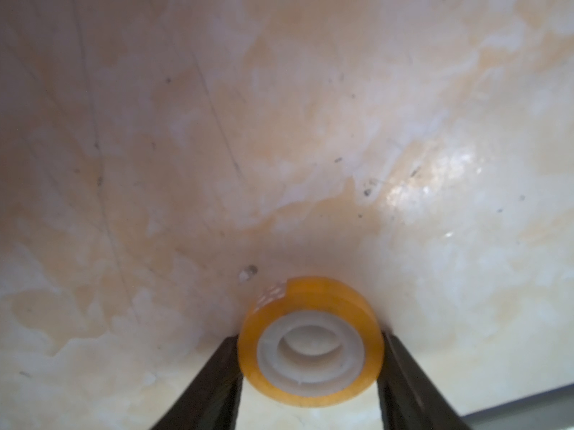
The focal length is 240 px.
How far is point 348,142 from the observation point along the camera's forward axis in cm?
6.3

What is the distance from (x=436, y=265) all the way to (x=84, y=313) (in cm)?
12.9

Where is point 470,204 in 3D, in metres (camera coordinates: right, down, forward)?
(0.054, -0.003, 0.066)

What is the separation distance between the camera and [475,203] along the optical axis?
0.066 meters

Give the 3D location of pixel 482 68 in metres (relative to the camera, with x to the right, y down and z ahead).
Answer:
(0.047, -0.033, 0.053)

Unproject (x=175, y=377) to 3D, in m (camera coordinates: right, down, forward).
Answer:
(-0.047, 0.066, 0.110)

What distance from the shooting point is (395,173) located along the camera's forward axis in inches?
2.56

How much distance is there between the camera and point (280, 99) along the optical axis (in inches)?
2.41

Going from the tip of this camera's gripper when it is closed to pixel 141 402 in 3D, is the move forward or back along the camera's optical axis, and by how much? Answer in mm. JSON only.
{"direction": "forward", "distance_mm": 24}

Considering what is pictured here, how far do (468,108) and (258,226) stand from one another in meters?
0.064

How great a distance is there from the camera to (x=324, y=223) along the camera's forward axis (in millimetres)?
73

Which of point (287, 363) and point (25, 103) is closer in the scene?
point (25, 103)

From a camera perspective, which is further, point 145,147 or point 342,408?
point 342,408

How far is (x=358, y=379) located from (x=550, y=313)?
0.071 m

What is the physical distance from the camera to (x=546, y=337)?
8.2 centimetres

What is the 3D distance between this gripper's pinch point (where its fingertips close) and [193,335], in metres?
0.045

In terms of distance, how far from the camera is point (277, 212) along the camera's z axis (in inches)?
2.90

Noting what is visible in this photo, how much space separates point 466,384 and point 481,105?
0.339 ft

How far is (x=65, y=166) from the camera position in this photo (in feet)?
0.248

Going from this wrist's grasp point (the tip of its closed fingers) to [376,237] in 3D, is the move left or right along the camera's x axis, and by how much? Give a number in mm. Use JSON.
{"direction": "right", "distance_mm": 19}

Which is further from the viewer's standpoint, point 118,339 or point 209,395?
point 118,339

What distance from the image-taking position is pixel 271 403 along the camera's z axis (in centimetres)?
11.1

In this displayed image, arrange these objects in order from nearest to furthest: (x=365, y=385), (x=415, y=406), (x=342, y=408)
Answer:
(x=415, y=406)
(x=365, y=385)
(x=342, y=408)

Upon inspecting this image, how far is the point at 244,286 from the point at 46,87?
0.242 ft

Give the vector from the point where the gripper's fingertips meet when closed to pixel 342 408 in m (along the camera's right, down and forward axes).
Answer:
(0.017, 0.033, 0.013)

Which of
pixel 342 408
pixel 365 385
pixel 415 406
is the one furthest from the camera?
pixel 342 408

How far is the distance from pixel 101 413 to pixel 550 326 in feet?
0.647
